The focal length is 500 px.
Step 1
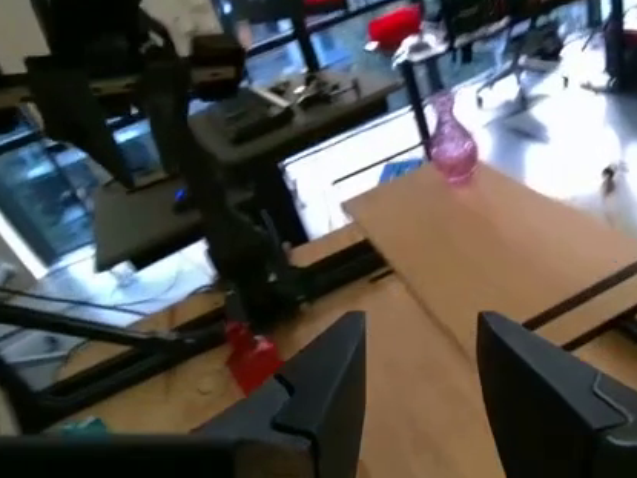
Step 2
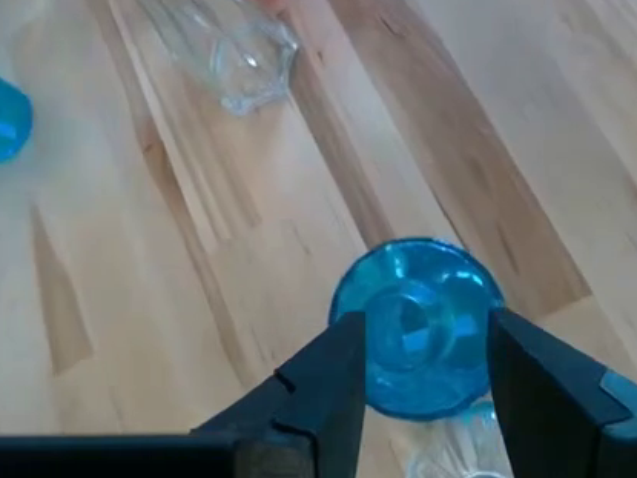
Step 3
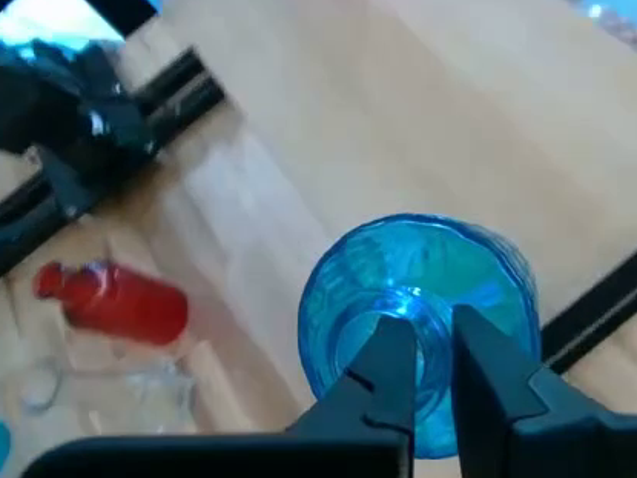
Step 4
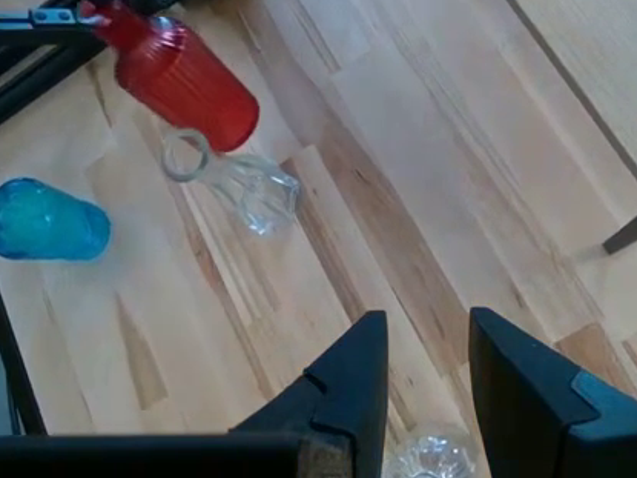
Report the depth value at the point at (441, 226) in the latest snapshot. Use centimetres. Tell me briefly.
Roughly 40.4 cm from the viewpoint.
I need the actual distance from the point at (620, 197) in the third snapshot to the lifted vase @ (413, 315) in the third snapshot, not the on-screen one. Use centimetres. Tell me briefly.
19.0 cm or so.
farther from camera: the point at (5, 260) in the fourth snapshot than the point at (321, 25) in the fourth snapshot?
Yep.
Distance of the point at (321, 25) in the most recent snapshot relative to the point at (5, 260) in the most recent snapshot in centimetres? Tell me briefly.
Approximately 40.3 cm.
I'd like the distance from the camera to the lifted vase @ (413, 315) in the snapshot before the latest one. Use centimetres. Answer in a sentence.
I'd estimate 10.1 cm.
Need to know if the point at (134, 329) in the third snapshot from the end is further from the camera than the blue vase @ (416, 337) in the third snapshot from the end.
Yep.
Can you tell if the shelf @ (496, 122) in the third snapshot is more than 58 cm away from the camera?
Nope.
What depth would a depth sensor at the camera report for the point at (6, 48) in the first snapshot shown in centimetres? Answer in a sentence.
That's 304.4 cm.
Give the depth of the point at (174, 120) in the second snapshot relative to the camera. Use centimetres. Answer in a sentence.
The depth is 32.8 cm.
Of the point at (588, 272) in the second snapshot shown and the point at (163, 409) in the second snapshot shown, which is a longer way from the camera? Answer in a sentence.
The point at (163, 409) in the second snapshot shown is the farther one.
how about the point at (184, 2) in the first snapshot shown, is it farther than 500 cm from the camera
Nope.
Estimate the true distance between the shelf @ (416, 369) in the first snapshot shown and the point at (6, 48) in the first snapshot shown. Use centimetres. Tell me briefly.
Estimated: 330.8 cm.
